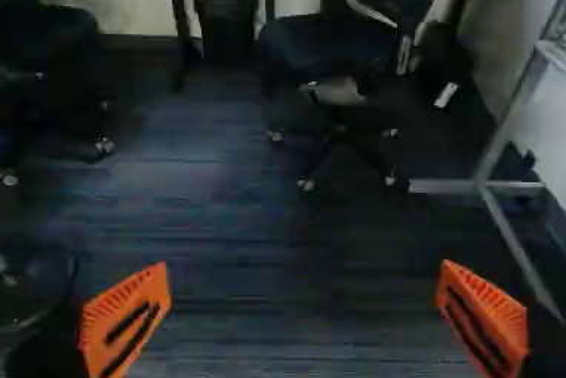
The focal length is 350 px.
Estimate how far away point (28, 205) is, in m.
1.350
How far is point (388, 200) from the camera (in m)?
1.450
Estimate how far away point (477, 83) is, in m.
1.972
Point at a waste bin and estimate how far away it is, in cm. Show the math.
Location: (227, 9)
Opposite edges: (200, 25), (254, 25)
Size in pixels = 254 − 200 = 54 px
Real size ≈ 32.0 cm
Distance = focal length × real size ÷ size in pixels = 350 × 32.0 ÷ 54 = 207.4 cm
